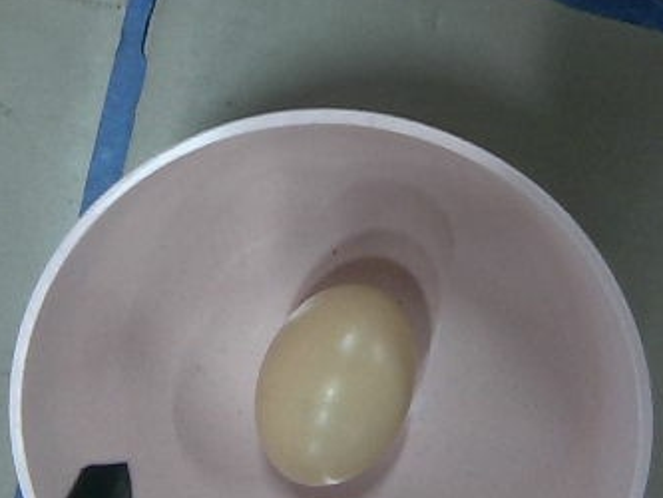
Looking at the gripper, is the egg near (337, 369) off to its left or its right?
left

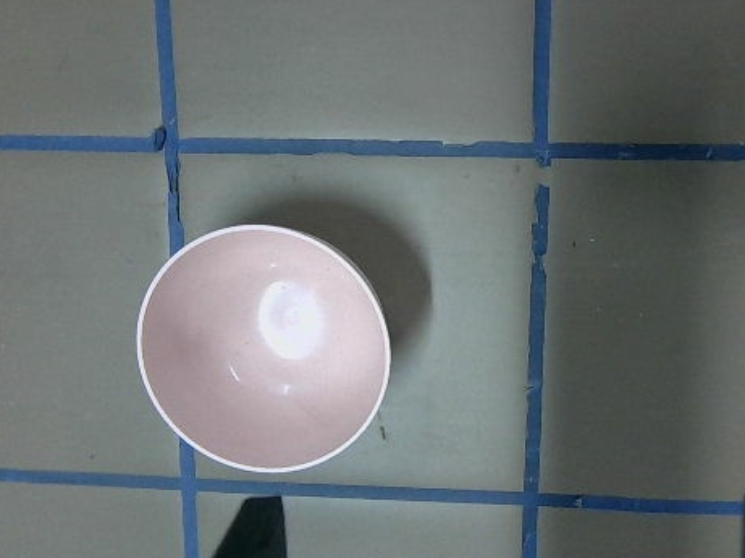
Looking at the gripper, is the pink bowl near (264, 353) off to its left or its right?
left

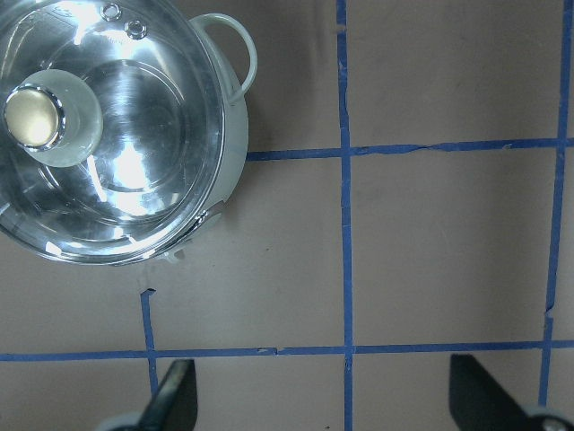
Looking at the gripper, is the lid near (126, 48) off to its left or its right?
left

